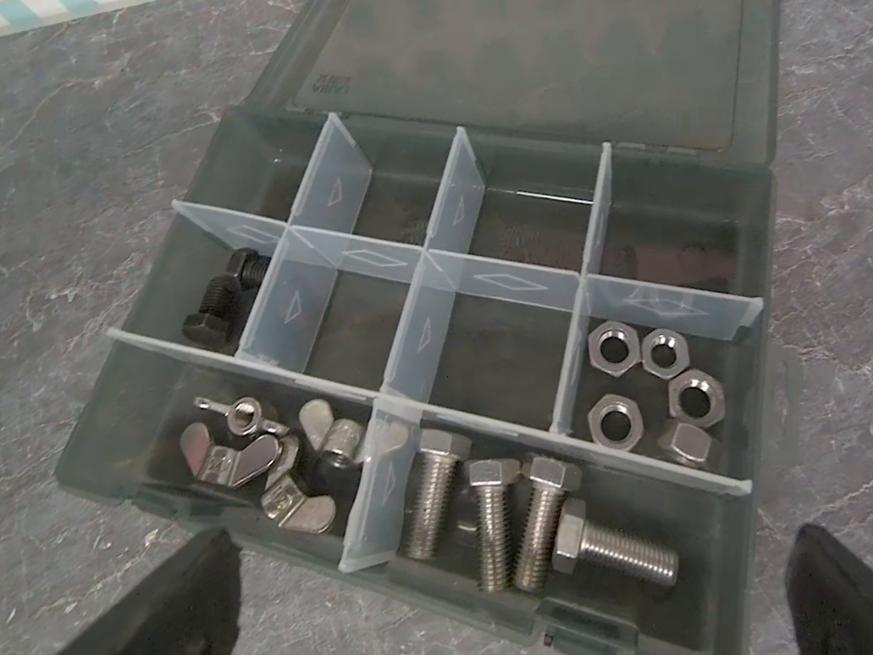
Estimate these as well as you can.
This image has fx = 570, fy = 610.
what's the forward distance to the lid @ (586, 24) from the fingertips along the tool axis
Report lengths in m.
About 0.33 m.

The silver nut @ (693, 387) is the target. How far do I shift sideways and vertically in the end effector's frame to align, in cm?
It's 9 cm to the right and 9 cm down.

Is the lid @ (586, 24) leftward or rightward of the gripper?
Right.

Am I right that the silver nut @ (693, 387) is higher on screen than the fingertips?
Yes.

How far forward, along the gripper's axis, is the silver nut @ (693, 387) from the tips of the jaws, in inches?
6 in.

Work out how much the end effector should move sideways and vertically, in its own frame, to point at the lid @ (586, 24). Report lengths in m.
To line the gripper up with the lid @ (586, 24) in its own frame, it should move 0.05 m to the right and 0.04 m up.

